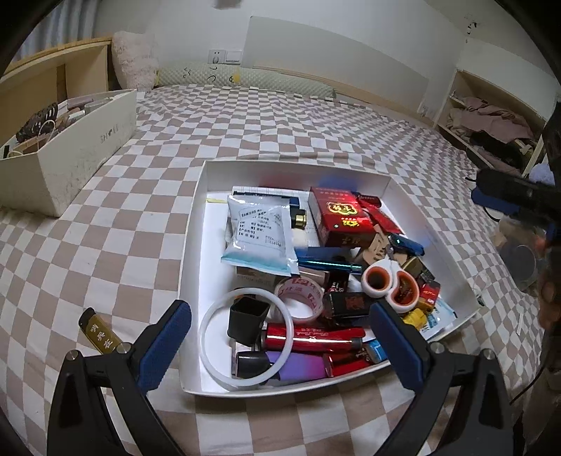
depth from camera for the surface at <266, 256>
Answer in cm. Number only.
17.9

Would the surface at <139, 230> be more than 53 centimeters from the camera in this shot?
no

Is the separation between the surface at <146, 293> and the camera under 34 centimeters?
yes

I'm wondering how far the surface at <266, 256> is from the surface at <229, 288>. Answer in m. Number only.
0.054

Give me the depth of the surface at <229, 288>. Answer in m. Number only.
0.201

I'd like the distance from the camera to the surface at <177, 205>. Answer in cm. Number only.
26.2

